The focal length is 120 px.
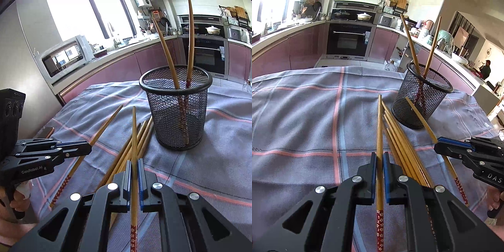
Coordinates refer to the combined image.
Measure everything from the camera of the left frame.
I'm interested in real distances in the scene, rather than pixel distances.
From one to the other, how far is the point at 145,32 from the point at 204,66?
1.228 meters

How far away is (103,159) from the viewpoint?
0.194 meters

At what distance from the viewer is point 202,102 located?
0.109 metres

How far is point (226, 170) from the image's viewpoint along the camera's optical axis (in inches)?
4.13

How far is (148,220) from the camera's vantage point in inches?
4.08

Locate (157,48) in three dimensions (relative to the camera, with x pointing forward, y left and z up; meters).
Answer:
(1.177, -0.360, 0.941)

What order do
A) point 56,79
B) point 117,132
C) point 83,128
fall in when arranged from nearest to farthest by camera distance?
point 117,132
point 83,128
point 56,79

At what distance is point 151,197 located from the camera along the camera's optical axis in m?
0.069

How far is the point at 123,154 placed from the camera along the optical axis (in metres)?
0.182

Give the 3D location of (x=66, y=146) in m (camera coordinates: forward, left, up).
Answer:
(0.151, 0.084, -0.027)

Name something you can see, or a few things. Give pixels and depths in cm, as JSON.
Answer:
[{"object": "microwave", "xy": [65, 56], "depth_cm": 66.1}]

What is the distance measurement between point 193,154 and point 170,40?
1972mm

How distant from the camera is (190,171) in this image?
0.129 m

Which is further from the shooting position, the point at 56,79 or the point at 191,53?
the point at 56,79

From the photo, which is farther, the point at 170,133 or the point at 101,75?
the point at 101,75

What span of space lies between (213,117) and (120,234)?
0.765 feet

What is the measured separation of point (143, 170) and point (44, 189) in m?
0.226

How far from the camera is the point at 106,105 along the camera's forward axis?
1.062ft
